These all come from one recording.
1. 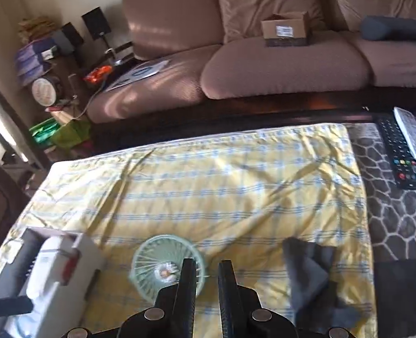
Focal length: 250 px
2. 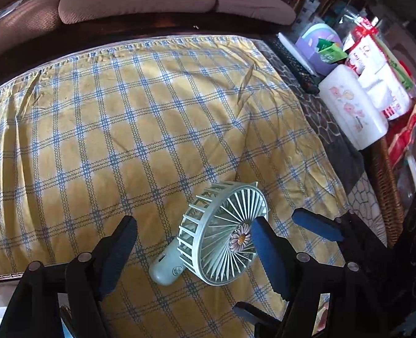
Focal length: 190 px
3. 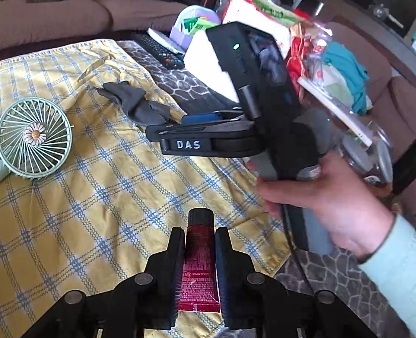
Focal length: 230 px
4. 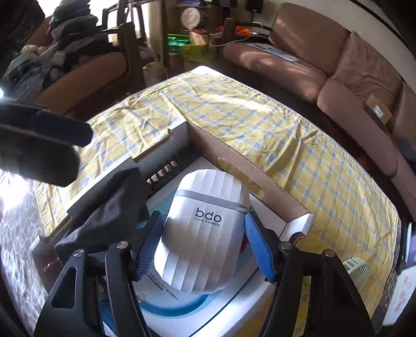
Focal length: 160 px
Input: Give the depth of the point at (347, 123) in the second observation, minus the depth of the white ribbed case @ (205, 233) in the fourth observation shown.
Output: 19.9 centimeters
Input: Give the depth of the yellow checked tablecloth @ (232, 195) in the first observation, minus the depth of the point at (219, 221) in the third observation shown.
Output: 12.8 centimeters
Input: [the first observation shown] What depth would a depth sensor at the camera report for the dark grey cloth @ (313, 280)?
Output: 22.0 centimeters
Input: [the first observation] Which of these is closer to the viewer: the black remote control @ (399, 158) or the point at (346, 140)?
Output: the black remote control @ (399, 158)
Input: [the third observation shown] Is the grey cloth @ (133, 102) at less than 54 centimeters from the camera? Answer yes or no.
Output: yes
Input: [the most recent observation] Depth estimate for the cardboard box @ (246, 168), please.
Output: 16.2 centimeters
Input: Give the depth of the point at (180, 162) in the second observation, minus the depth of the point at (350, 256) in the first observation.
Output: -4.6 centimeters
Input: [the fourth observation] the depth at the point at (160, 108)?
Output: 29.3 centimeters
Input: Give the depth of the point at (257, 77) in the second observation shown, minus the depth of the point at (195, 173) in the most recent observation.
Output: 14.5 centimeters
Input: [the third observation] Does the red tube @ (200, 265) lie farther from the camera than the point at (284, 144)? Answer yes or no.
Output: no
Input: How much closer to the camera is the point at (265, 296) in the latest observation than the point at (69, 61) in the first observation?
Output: 146.4 centimeters
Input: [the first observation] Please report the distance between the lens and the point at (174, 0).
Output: 122.9 centimeters
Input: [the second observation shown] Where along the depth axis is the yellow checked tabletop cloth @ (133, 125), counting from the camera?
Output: 18.6 centimeters
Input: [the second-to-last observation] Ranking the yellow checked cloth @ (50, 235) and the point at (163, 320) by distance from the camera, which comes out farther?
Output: the yellow checked cloth @ (50, 235)
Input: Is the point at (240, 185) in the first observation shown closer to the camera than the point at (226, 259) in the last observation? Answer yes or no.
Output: no
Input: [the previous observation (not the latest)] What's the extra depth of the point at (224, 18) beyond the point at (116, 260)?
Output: 31.1 centimeters
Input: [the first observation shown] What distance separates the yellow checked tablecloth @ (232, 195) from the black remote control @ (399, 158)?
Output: 26.8 centimeters
